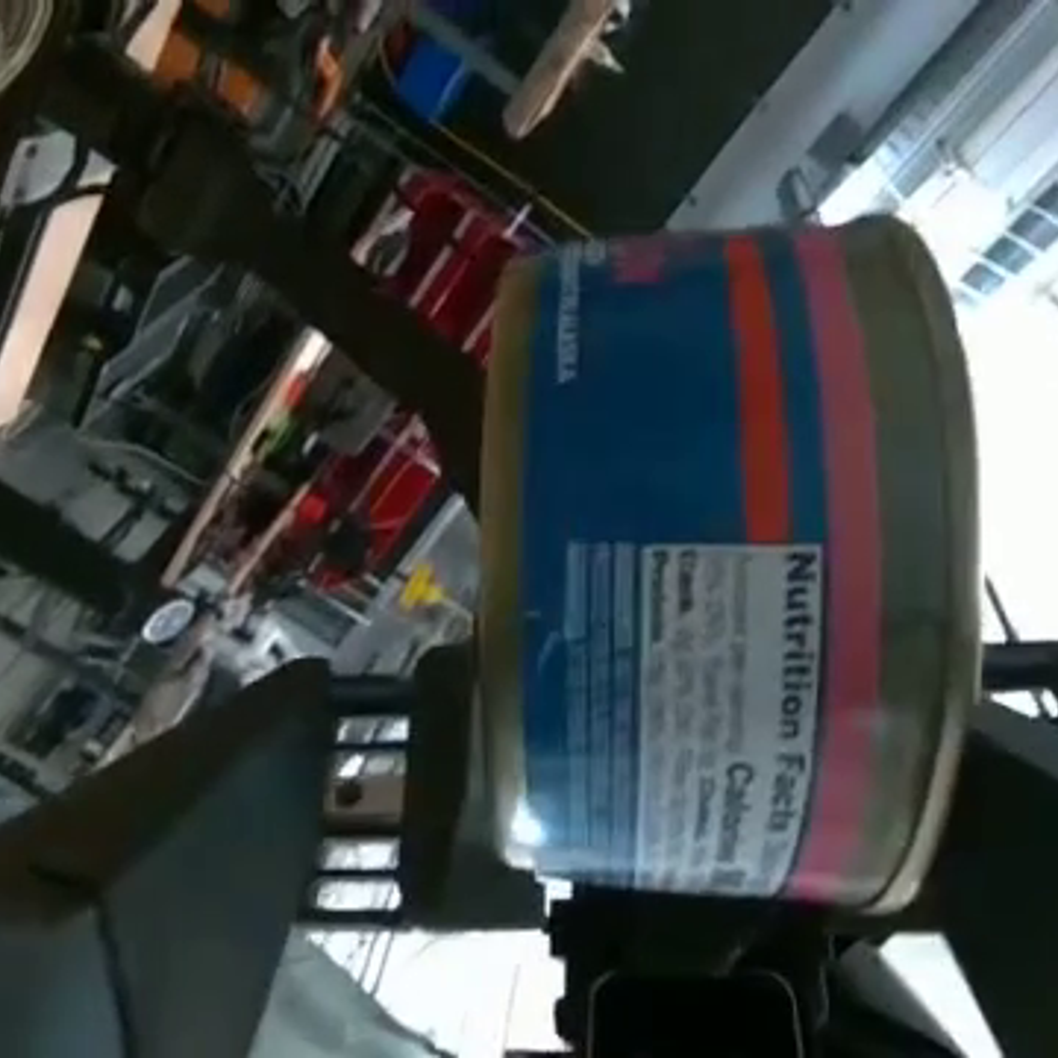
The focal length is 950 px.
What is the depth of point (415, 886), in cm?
19.3
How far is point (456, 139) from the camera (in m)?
3.68
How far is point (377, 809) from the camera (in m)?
0.22
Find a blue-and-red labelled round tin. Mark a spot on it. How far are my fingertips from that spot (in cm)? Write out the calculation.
Where the fingertips would meet: at (609, 696), depth ≈ 10.9 cm
Blue-and-red labelled round tin: at (730, 612), depth ≈ 8.5 cm
Ahead = object depth - fingertip depth = 8.5 - 10.9 = -2.4 cm
Right of the fingertips ≈ 0.9 cm
Down from the fingertips ≈ -1.1 cm
Total distance = √(ahead² + right² + down²) = √((-2.4)² + 0.9² + (-1.1)²) = 2.8 cm
